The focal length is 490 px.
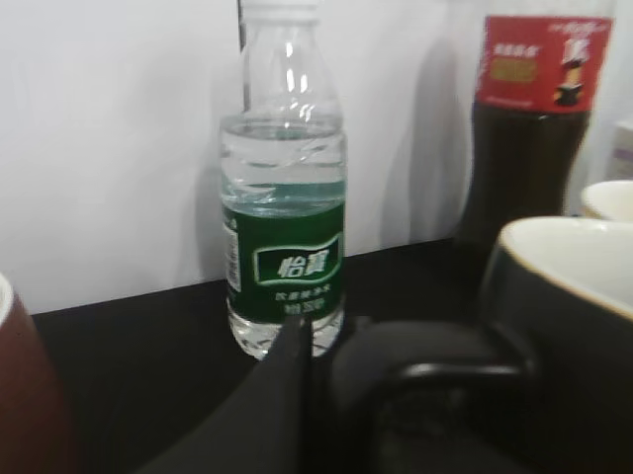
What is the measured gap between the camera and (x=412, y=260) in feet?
1.081

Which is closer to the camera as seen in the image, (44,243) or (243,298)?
(243,298)

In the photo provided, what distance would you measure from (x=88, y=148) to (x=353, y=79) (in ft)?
0.507

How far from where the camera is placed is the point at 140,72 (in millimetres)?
252

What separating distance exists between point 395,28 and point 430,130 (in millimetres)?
72

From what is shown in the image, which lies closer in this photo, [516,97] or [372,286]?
[516,97]

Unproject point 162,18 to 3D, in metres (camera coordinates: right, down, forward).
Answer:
(-0.077, -0.102, 0.246)

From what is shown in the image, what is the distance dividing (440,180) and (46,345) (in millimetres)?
261

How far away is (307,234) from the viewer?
0.687 ft

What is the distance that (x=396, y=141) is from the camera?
0.322 meters

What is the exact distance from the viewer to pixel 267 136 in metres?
0.200

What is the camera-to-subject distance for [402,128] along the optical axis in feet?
1.051

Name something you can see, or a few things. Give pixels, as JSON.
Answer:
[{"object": "black loop handle", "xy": [451, 373]}]

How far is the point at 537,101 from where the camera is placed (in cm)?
24.4

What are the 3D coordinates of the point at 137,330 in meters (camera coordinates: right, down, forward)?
(-0.094, 0.058, 0.257)

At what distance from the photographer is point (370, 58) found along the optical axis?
0.968ft

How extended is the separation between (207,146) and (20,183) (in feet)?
0.313

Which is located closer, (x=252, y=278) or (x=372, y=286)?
(x=252, y=278)
